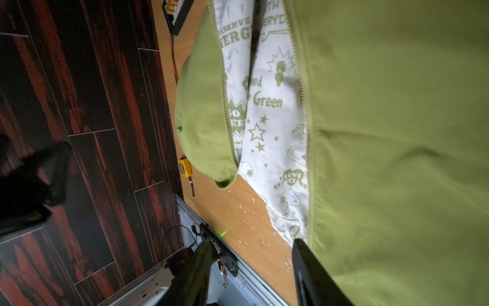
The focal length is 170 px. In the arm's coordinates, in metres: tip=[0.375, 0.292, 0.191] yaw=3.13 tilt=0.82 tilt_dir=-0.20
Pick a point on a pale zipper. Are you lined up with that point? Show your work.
Pale zipper: at (303, 106)
Going straight down, the gripper lands at: (247, 248)
Error right in the picture ≈ -0.062 m, ignoring height (the point only appears right of the landing spot because of the viewpoint)
Error up in the picture ≈ 0.058 m
Picture right, in the arm's axes = (cos(yaw), sin(yaw)) = (cos(3.13), sin(3.13)) = (-1.000, 0.012)
Picture up, in the arm's axes = (-sin(yaw), cos(yaw)) = (-0.012, -1.000)
Move = error right × picture right + error up × picture up = -0.062 × (-1.000, 0.012) + 0.058 × (-0.012, -1.000) = (0.061, -0.059) m
Goal = tip + move = (0.375, 0.292) + (0.061, -0.059) = (0.436, 0.233) m
Distance to move = √(0.061² + (-0.059)²) = 0.085 m
Lined up (within 0.02 m)? 0.085 ≥ 0.02, so no
